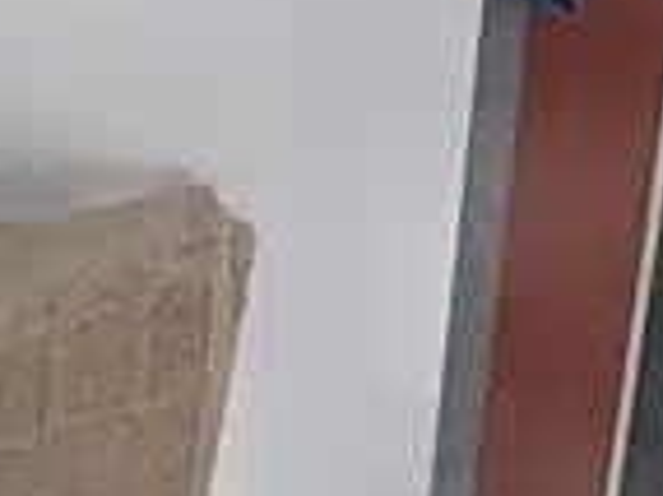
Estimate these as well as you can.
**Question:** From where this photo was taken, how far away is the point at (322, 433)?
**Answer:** Somewhere near 42.6 centimetres.

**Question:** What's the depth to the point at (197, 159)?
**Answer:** It's about 34.4 centimetres away.

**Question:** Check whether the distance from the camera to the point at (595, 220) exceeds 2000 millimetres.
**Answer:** Yep.

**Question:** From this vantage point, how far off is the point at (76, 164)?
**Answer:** I'd say 31.3 centimetres.

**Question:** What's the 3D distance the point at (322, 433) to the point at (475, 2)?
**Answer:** Best guess: 19.4 centimetres.

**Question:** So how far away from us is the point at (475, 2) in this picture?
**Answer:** 42.6 centimetres.

